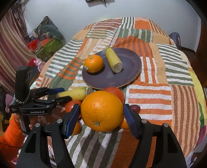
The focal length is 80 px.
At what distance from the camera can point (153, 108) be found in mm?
141

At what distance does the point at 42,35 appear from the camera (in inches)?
38.89

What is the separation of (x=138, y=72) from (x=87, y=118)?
0.535 feet

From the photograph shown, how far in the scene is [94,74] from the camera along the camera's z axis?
0.840 ft

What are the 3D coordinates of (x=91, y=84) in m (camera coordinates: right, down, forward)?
(-0.027, -0.002, 0.219)

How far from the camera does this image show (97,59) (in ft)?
0.765

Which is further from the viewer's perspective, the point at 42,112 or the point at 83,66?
the point at 83,66

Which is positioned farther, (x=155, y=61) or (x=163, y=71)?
(x=155, y=61)

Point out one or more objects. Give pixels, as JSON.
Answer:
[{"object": "pale blue-grey wall", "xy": [72, 17]}]

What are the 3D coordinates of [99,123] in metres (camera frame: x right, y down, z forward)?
(-0.002, 0.051, 0.100)

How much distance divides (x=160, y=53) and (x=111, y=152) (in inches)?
13.43

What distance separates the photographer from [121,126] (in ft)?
0.415

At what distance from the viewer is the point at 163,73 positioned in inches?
7.36

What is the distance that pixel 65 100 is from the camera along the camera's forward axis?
0.604ft

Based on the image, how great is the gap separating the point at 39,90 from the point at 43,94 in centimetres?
1.5

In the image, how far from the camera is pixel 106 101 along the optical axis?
0.103 m

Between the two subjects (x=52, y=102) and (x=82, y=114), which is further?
(x=52, y=102)

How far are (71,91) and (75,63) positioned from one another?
0.176 m
